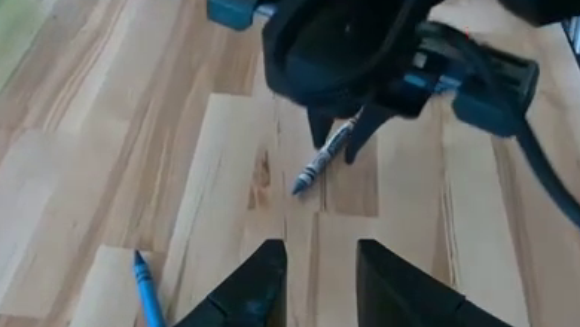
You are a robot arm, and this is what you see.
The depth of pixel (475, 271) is thirty centimetres.
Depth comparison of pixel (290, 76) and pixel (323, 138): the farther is pixel (323, 138).
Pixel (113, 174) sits thirty-three centimetres from the camera.
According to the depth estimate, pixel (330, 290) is twenty-nine centimetres from the camera.
